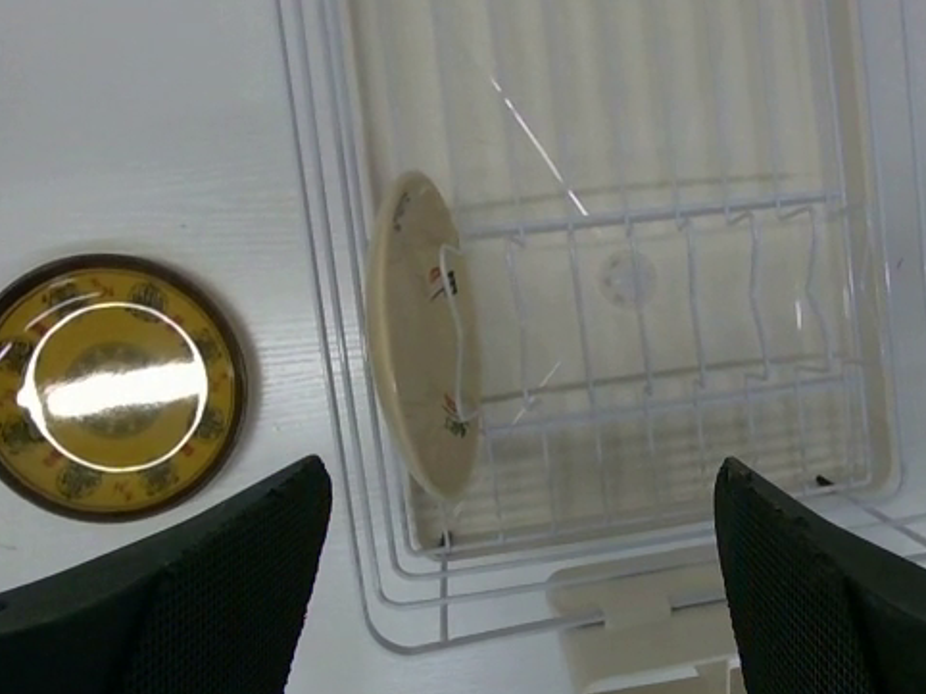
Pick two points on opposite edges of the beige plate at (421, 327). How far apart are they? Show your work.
Actual size ≈ 13.8 cm
Opposite edges: (408, 174), (435, 492)
Apparent size = √((435 − 408)² + (492 − 174)²) = 319 px
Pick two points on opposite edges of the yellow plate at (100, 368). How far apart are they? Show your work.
Actual size ≈ 14.8 cm
Opposite edges: (103, 256), (103, 520)
Apparent size = 520 − 256 = 264 px
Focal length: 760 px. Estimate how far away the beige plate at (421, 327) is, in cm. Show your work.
Depth = focal length × actual size ÷ apparent size = 760 × 13.8 ÷ 319 = 32.9 cm
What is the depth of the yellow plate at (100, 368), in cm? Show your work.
Depth = focal length × actual size ÷ apparent size = 760 × 14.8 ÷ 264 = 42.6 cm
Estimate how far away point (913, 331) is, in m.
0.50
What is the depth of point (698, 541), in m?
0.46
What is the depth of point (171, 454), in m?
0.43
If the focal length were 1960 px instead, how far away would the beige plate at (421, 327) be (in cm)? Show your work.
Depth = focal length × actual size ÷ apparent size = 1960 × 13.8 ÷ 319 = 84.8 cm
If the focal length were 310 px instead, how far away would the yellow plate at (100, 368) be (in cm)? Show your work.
Depth = focal length × actual size ÷ apparent size = 310 × 14.8 ÷ 264 = 17.4 cm
